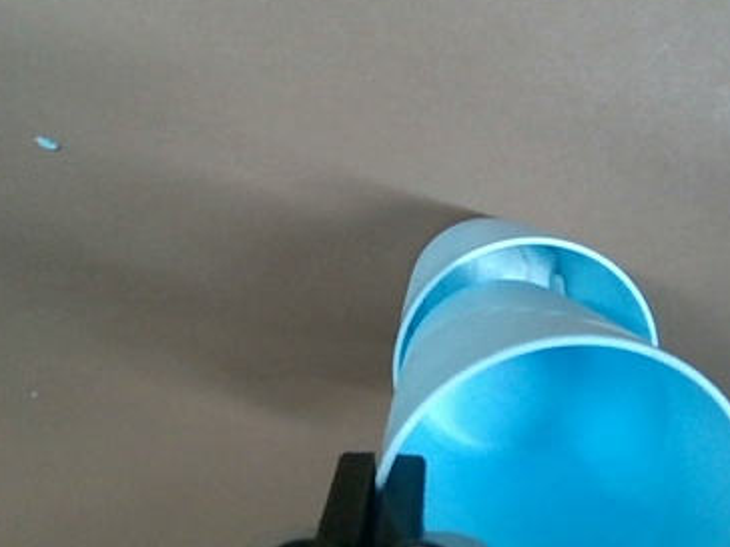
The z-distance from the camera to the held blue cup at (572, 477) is 8.3 inches.
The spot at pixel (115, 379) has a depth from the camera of 12.0 inches.
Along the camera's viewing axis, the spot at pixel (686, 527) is 6.6 inches out.
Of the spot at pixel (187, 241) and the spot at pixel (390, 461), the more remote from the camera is the spot at pixel (187, 241).
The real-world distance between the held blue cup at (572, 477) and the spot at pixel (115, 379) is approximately 7.0 inches.
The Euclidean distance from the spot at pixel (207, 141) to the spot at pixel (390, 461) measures 6.7 inches.
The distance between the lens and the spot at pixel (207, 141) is 11.1 inches.
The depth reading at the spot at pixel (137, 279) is 11.6 inches.
